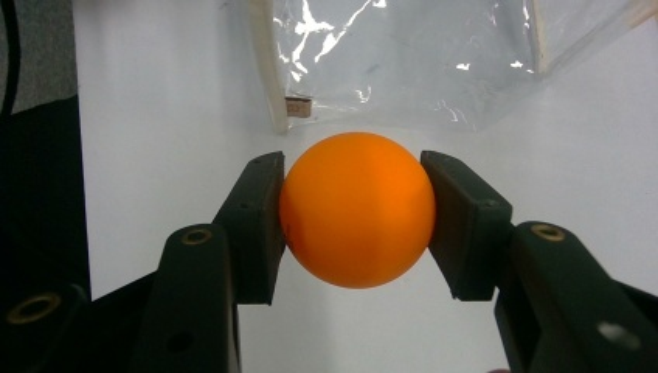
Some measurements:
in the picture how much farther away the surface at column 373, row 328 is than the orange ball at column 354, row 218
Don't guess: give 'none' if it isn't shown.
It's 0.181 m farther away.
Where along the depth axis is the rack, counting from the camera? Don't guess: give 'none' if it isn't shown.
none
Which has the larger depth value, the surface at column 261, row 28 or the surface at column 384, row 264?
It's the surface at column 261, row 28.
Next, the distance between the surface at column 145, row 285 and the surface at column 427, row 263.
Close to 0.232 m.
